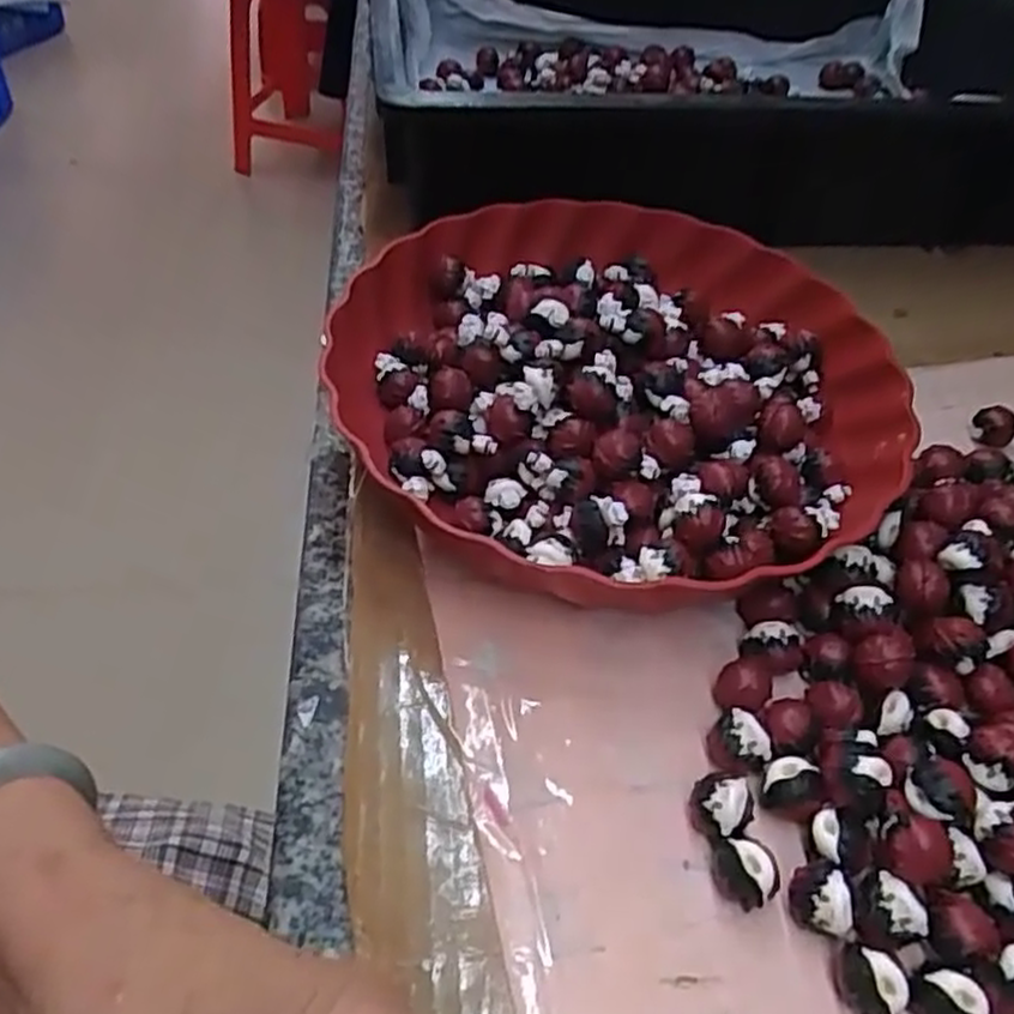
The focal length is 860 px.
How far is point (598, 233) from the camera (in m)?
0.362
